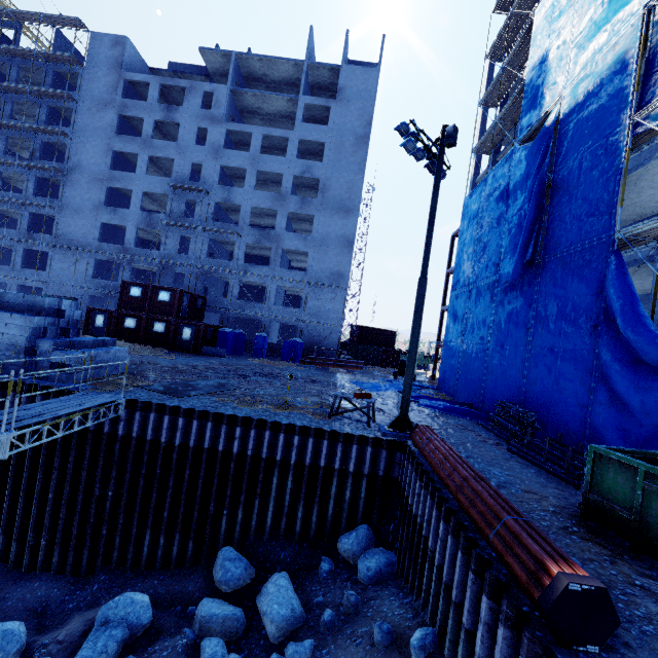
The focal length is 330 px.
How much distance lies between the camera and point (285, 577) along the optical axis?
9.14 meters

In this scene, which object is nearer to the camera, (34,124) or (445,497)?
(445,497)

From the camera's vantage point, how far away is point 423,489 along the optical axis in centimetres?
845

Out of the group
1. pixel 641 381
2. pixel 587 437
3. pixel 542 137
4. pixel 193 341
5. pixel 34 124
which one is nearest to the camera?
pixel 641 381

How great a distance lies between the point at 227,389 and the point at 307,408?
4127mm

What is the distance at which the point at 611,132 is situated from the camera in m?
12.0

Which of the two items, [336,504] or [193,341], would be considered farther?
[193,341]

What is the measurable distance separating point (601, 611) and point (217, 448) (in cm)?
1024

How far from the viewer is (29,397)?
11.4m

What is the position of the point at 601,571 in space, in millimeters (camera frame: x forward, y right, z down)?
(5340, 4430, 3930)

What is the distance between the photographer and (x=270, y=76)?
1522 inches

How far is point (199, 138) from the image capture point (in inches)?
1547

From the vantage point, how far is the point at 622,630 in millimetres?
4273

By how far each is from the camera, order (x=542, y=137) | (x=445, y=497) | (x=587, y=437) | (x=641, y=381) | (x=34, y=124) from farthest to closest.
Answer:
(x=34, y=124) > (x=542, y=137) > (x=587, y=437) > (x=641, y=381) > (x=445, y=497)

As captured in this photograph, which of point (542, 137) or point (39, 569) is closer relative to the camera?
point (39, 569)

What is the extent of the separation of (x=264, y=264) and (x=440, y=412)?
32.4 metres

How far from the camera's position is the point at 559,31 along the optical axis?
1652cm

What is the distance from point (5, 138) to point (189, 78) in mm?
21418

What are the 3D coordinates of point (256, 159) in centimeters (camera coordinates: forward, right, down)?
(3562, -785, -1831)

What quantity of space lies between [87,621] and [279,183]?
39.4 metres

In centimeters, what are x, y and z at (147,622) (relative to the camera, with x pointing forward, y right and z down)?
(898, -496, 802)

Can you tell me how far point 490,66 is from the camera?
31.3 metres

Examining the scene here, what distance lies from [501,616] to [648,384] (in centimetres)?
827
